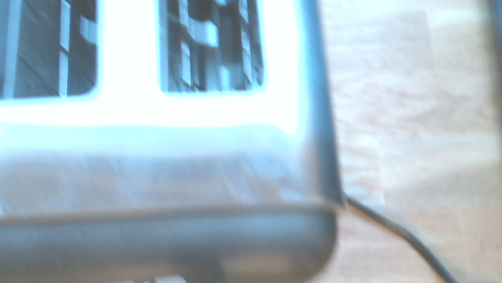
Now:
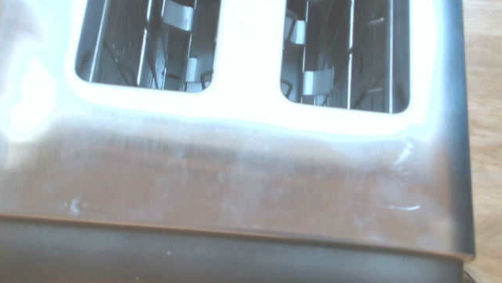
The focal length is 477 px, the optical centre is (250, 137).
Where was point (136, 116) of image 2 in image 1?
[40, 128]
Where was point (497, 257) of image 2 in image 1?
[438, 214]
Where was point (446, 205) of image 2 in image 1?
[307, 166]
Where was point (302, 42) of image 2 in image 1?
[217, 45]
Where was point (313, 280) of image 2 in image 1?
[202, 240]
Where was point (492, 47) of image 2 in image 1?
[414, 24]
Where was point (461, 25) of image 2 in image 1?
[315, 16]
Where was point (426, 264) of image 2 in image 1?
[294, 215]
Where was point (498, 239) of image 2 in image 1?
[437, 198]
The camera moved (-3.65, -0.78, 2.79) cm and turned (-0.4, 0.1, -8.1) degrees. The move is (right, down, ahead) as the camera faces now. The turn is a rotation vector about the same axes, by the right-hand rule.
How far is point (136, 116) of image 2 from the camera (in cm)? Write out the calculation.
In image 1: (40, 128)
Lens distortion: small
With the camera's turn undone = (40, 128) rotated by (0.4, -0.1, 8.1) degrees = (43, 95)
Disparity in x = 43 - 136 = -93 px
Pixels from centre = 43 - 250 = -207 px
Depth = (focal length × move right - pixels from centre × move ahead) / disparity = (477 × (-3.65) - (-207) × 2.79) / (-93) = (-1741.05 - (-577.53)) / (-93) = -1163.52 / (-93) = 12.5 cm
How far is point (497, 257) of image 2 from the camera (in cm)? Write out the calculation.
In image 1: (438, 214)
Lens distortion: small
With the camera's turn undone = (438, 214) rotated by (0.4, -0.1, 8.1) degrees = (424, 236)
Disparity in x = 424 - 497 = -73 px
Pixels from centre = 424 - 250 = 174 px
Depth = (focal length × move right - pixels from centre × move ahead) / disparity = (477 × (-3.65) - 174 × 2.79) / (-73) = (-1741.05 - 485.46) / (-73) = -2226.51 / (-73) = 30.5 cm
